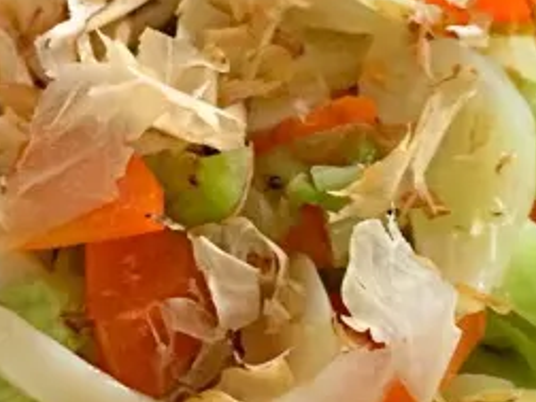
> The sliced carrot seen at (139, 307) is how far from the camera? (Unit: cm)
38.2
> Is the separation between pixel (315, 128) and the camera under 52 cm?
yes
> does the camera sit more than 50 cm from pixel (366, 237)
no
